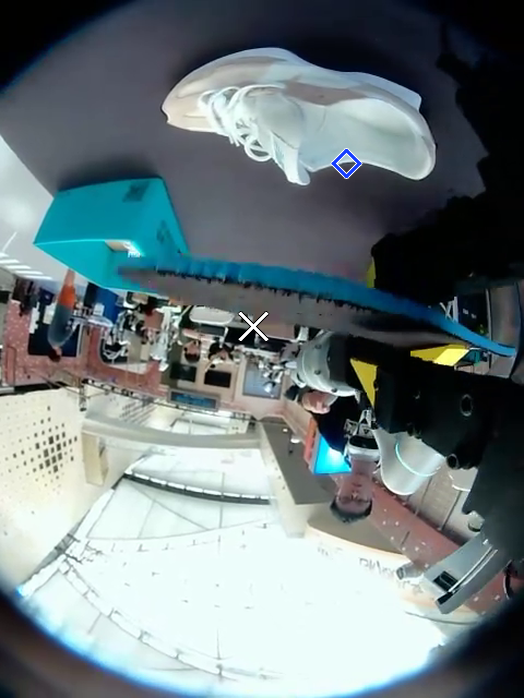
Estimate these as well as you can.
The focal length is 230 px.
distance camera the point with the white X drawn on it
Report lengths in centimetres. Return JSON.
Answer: {"answer_cm": 249}
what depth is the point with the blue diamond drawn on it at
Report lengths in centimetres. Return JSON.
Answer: {"answer_cm": 26}
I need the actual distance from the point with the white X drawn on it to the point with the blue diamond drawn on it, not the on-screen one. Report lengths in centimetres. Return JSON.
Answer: {"answer_cm": 226}
